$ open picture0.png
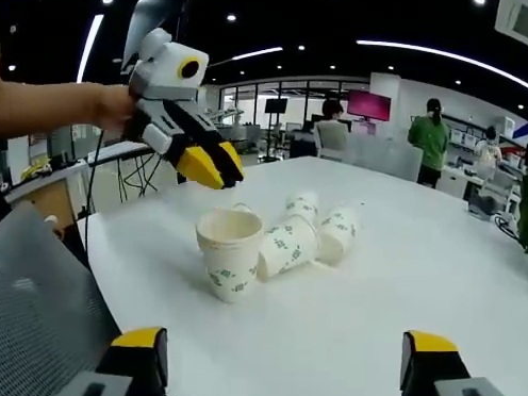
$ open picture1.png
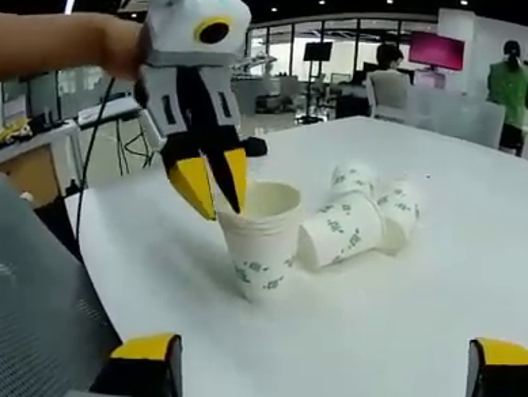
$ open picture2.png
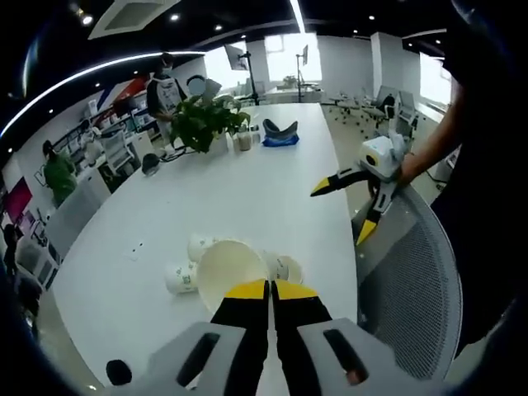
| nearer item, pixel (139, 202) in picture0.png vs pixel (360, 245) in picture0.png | Pixel (360, 245) in picture0.png |
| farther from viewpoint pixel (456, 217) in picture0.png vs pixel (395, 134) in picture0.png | Pixel (395, 134) in picture0.png |
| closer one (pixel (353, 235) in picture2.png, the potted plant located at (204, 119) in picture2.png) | Pixel (353, 235) in picture2.png |
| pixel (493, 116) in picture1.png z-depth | 79.4 cm |
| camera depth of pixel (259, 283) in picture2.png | 10.4 cm |
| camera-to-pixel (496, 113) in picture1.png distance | 78.4 cm |
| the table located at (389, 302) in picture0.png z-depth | 24.0 cm |
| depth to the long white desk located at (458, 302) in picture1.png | 23.0 cm |
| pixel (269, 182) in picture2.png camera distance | 59.9 cm |
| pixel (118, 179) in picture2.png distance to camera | 212.4 cm |
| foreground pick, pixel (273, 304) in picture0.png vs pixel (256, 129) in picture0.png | Pixel (273, 304) in picture0.png |
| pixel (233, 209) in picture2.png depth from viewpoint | 51.7 cm |
